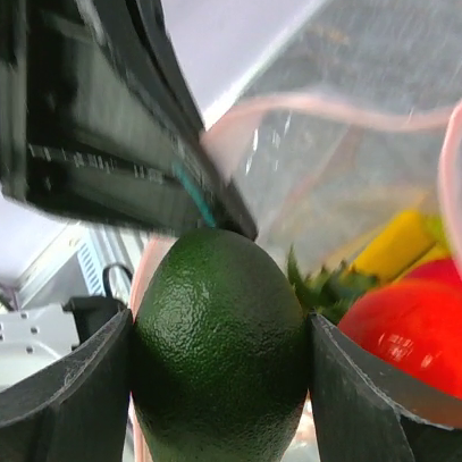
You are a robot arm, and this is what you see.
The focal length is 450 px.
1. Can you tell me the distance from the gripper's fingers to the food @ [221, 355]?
1.2 in.
